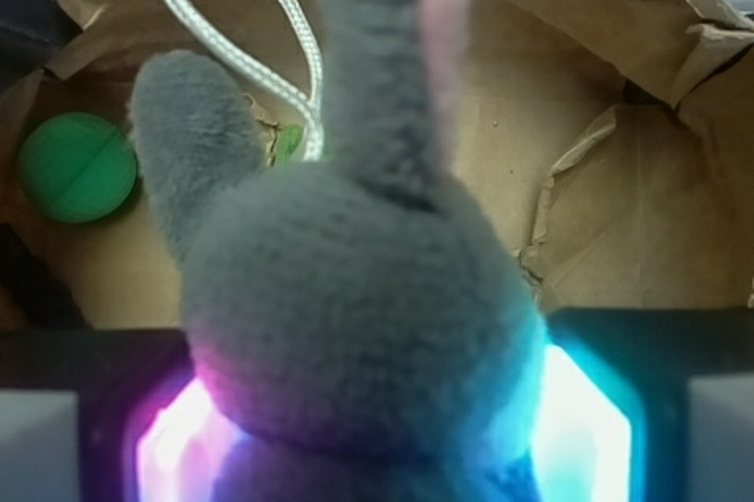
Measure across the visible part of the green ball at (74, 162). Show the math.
Physical size ≈ 3.9 cm
Edges: (52, 119), (101, 216)
Size in pixels = sqrt((101 - 52)^2 + (216 - 119)^2) = 109 px
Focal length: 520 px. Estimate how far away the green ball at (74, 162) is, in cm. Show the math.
Depth = focal length * physical size / size in pixels = 520 * 3.9 / 109 = 18.6 cm
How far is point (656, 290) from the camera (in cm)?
20.7
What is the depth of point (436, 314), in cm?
6.0
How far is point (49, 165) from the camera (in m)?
0.17
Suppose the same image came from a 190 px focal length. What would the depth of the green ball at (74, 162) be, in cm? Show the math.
Depth = focal length * physical size / size in pixels = 190 * 3.9 / 109 = 6.8 cm
